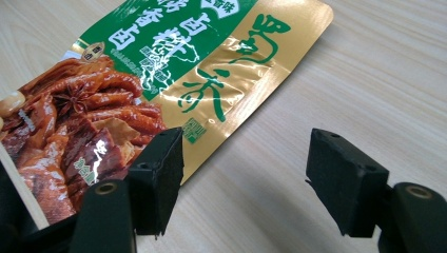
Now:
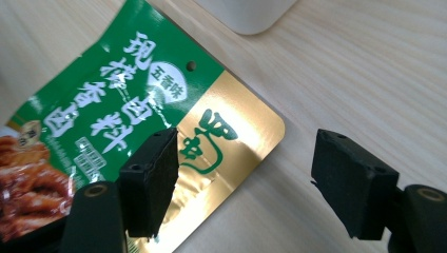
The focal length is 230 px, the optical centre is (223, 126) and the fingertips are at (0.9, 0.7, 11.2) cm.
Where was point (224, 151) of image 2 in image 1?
[278, 42]
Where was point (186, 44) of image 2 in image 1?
out of view
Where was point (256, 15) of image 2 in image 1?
out of view
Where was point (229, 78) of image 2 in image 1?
out of view
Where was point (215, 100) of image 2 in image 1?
[267, 5]
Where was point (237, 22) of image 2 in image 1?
out of view
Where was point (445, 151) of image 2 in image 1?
out of view
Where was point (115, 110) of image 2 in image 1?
[174, 26]
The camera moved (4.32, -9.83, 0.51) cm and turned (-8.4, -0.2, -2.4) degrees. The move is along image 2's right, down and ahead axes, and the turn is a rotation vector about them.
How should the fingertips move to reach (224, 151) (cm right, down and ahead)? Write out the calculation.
In image 1: (278, 42)
Lens distortion: small
Without the rotation = (278, 42) rotated by (8.4, 0.2, 2.4) degrees = (287, 4)
Parallax in y = 4 - 151 = -147 px
Pixels from centre = 4 - 126 = -122 px
Depth = (focal length * move down - pixels from centre * move ahead) / parallax = (230 * (-9.83) - (-122) * 0.51) / (-147) = (-2260.9 - (-62.22)) / (-147) = -2198.68 / (-147) = 15.0 cm
Right of the camera = (x - centre x) * depth / focal length = (224 - 223) * 15.0 / 230 = 0.1 cm
Down from the camera = (y - centre y) * depth / focal length = (151 - 126) * 15.0 / 230 = 1.6 cm
Offset = (right, down, depth) - fingertips = (0.1, 1.6, 15.0) - (0.9, 0.7, 11.2) = (-0.8, 0.9, 3.8) cm
Would closing now pinch that exact spot? no
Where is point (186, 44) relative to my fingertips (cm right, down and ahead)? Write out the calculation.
In image 1: out of view, so can't triangulate
Depth: about 17.4 cm
Right of the camera = (x - centre x) * depth / focal length = (186 - 223) * 17.4 / 230 = -2.8 cm
Down from the camera = (y - centre y) * depth / focal length = (44 - 126) * 17.4 / 230 = -6.2 cm
Offset = (right, down, depth) - fingertips = (-2.8, -6.2, 17.4) - (0.9, 0.7, 11.2) = (-3.7, -6.9, 6.2) cm
Would closing now pinch that exact spot? no
